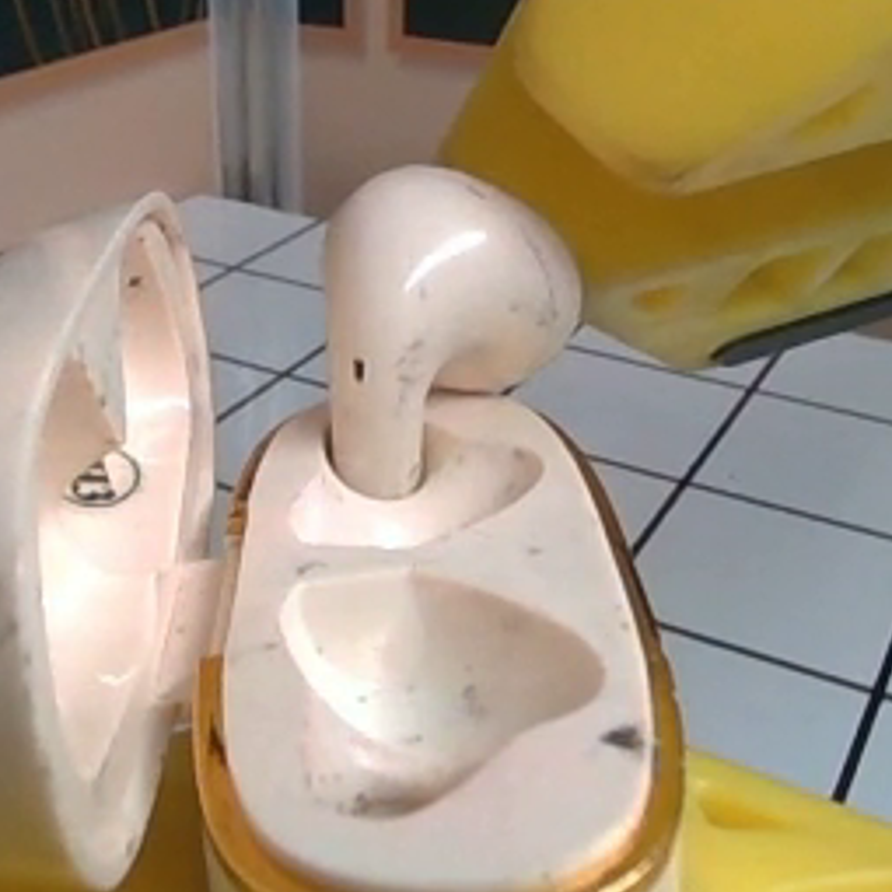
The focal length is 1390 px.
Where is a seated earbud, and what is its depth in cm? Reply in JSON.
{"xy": [452, 285], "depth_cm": 8.7}
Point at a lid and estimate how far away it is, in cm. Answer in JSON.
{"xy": [1, 589], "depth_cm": 5.8}
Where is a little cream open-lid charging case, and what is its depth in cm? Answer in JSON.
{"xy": [414, 669], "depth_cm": 7.2}
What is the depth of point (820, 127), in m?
0.089
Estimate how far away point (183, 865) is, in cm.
7.0
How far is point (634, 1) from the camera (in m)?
0.087
